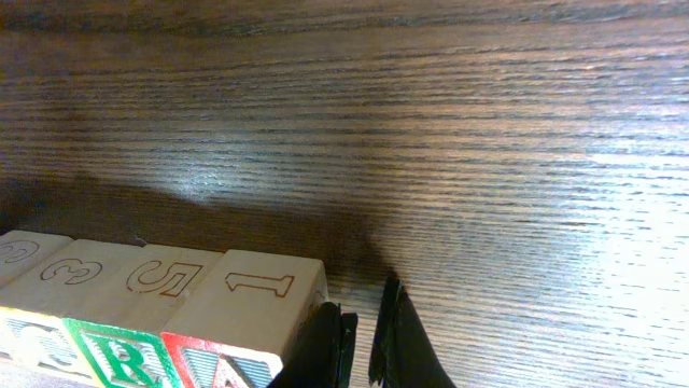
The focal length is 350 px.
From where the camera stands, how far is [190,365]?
82mm

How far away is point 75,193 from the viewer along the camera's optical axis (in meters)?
0.110

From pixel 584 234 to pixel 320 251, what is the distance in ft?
0.203

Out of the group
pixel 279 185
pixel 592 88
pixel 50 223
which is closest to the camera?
pixel 592 88

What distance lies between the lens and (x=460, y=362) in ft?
0.336

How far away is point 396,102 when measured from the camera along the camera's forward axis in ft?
0.233

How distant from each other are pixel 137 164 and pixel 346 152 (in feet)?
0.200

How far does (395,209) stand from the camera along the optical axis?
83mm

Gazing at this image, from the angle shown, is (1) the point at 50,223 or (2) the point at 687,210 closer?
(2) the point at 687,210

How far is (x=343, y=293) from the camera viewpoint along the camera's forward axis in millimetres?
101

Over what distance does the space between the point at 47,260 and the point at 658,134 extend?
0.159 m

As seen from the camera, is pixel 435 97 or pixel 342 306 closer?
pixel 435 97

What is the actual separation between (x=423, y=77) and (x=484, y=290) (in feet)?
0.180

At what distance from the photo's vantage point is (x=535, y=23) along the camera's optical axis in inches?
2.31

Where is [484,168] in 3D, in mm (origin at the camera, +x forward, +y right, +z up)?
(73, 30, 5)

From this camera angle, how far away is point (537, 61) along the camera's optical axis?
0.061 m

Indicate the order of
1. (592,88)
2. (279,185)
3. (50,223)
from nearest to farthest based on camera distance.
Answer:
(592,88), (279,185), (50,223)

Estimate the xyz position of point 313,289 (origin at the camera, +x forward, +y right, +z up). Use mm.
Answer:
(89, -7, -25)

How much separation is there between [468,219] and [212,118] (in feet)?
0.212

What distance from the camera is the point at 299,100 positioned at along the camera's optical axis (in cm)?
7.6

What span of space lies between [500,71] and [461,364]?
83mm

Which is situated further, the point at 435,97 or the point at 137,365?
the point at 137,365

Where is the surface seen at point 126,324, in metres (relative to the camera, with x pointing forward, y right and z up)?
(0.083, -0.051, -0.031)
